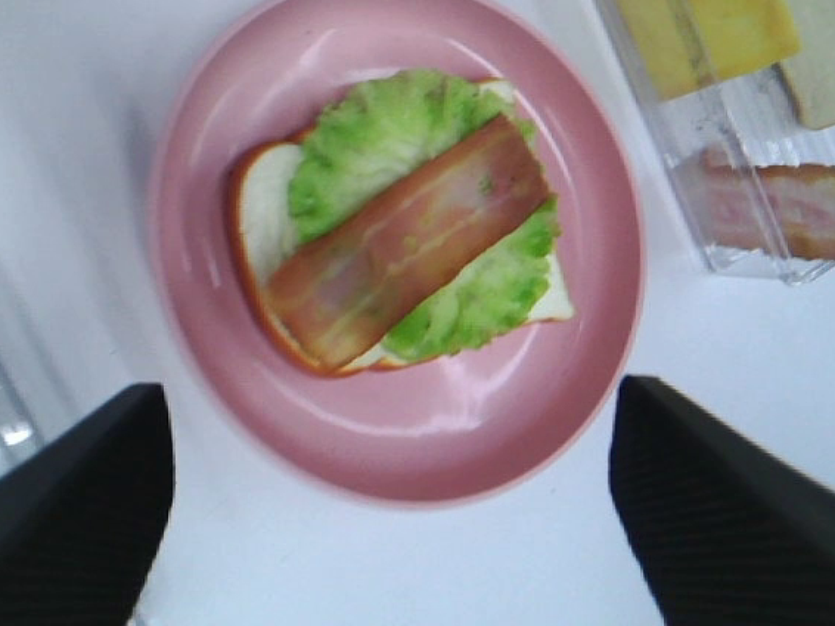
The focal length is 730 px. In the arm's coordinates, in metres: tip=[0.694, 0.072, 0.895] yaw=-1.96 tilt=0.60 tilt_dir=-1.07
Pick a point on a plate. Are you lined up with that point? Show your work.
Plate: pixel (446, 427)
Going straight down, the gripper lands at: (213, 361)
Error right in the image ≈ 0.099 m
Error up in the image ≈ -0.030 m
Image right, in the arm's axes = (cos(yaw), sin(yaw)) = (cos(-1.96), sin(-1.96)) = (-0.379, -0.925)
Image up, in the arm's axes = (-sin(yaw), cos(yaw)) = (0.925, -0.379)
Move = error right × image right + error up × image up = 0.099 × (-0.379, -0.925) + (-0.030) × (0.925, -0.379) = (-0.065, -0.080) m
New position = tip + move = (0.694, 0.072) + (-0.065, -0.080) = (0.629, -0.008) m
Distance to move = √((-0.065)² + (-0.080)²) = 0.103 m
Lined up (within 0.02 m)? 0.103 ≥ 0.02, so no
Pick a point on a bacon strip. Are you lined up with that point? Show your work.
Bacon strip: pixel (357, 278)
Going straight down, the gripper lands at: (213, 361)
Error right in the image ≈ 0.048 m
Error up in the image ≈ 0.030 m
Image right, in the arm's axes = (cos(yaw), sin(yaw)) = (cos(-1.96), sin(-1.96)) = (-0.379, -0.925)
Image up, in the arm's axes = (-sin(yaw), cos(yaw)) = (0.925, -0.379)
Move = error right × image right + error up × image up = 0.048 × (-0.379, -0.925) + 0.030 × (0.925, -0.379) = (0.010, -0.056) m
New position = tip + move = (0.694, 0.072) + (0.010, -0.056) = (0.704, 0.016) m
Distance to move = √(0.010² + (-0.056)²) = 0.057 m
Lined up (within 0.02 m)? 0.057 ≥ 0.02, so no
